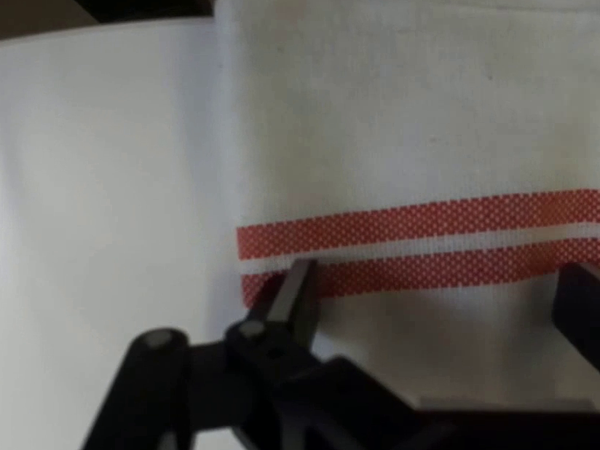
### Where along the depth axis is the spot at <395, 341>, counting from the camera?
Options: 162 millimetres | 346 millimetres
162 millimetres

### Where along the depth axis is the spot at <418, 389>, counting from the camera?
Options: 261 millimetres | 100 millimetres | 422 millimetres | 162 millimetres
162 millimetres

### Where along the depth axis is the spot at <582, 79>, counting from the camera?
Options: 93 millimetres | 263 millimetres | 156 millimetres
156 millimetres

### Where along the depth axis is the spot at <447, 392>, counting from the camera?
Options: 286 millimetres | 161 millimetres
161 millimetres

